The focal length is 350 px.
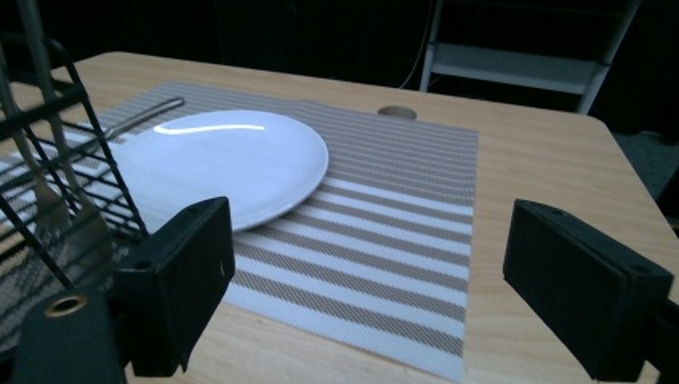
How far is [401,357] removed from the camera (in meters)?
0.191

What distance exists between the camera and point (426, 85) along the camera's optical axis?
172.5 centimetres

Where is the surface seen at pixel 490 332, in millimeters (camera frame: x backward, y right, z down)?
(-204, 89, 83)

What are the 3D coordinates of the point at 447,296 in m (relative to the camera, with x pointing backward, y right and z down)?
(-0.222, 0.070, 0.067)

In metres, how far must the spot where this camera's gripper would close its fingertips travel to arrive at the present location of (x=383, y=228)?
0.164

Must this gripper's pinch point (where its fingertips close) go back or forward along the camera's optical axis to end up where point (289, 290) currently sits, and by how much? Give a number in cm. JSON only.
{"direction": "forward", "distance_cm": 11.2}

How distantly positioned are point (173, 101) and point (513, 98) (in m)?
1.914

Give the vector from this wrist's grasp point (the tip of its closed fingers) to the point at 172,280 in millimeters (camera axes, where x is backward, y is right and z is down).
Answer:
(50, -39, 9)

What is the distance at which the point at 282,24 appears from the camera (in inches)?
57.41

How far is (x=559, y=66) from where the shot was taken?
1513mm

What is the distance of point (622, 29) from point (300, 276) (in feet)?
5.678

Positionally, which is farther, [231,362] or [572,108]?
[572,108]

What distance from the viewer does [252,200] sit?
28.9cm

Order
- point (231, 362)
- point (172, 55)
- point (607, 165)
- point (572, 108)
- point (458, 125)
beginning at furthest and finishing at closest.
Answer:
1. point (572, 108)
2. point (172, 55)
3. point (458, 125)
4. point (607, 165)
5. point (231, 362)

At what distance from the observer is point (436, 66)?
5.528 ft

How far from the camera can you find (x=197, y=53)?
1.411 m

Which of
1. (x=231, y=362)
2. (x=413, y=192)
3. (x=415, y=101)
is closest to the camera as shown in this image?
(x=231, y=362)

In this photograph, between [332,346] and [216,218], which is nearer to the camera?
[216,218]

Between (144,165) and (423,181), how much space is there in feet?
0.863

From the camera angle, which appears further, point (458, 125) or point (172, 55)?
point (172, 55)

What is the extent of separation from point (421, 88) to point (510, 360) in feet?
5.594

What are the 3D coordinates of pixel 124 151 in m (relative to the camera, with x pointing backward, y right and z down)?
(-0.338, -0.210, -0.040)

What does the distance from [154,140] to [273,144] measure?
12.1 cm

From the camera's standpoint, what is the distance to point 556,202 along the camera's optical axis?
302 mm

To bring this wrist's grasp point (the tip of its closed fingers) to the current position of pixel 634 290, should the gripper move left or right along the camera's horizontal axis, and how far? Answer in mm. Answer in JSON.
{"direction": "right", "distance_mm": 40}

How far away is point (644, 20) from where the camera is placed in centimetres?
150.3

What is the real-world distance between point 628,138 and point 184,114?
6.999 feet
